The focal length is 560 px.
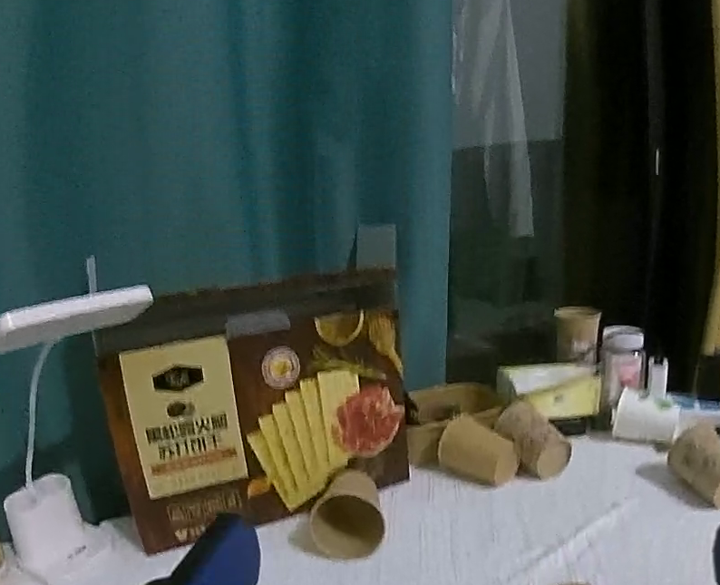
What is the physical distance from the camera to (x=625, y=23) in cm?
122.1

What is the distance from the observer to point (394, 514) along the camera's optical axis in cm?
58.2

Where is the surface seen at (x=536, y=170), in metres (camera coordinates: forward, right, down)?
(1.527, 0.494, -0.362)

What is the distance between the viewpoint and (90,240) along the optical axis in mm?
570

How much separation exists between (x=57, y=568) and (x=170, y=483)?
0.538 ft

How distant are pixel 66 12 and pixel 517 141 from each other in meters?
1.324

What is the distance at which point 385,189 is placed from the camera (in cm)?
69.7

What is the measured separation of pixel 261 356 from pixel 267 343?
0.015 m

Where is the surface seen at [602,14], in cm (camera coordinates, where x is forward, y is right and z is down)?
(127.6, 60.5, -77.9)

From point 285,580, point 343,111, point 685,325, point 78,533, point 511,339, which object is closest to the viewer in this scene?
point 285,580

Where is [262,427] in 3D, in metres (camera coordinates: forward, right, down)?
(0.570, -0.106, 0.138)

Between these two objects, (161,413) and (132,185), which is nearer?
(161,413)

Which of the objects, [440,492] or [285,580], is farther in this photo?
[440,492]

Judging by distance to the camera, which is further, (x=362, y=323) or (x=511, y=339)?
(x=511, y=339)

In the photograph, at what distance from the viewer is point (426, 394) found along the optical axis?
0.786 meters

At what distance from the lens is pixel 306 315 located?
579 millimetres

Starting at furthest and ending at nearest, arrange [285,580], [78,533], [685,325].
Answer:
[685,325]
[78,533]
[285,580]

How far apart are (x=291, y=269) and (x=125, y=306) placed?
1.008 feet

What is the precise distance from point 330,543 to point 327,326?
0.224 meters

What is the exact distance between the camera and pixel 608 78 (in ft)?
4.207

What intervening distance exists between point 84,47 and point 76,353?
0.339 metres

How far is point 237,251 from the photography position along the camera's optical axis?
0.667 meters

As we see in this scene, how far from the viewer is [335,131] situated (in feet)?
2.225
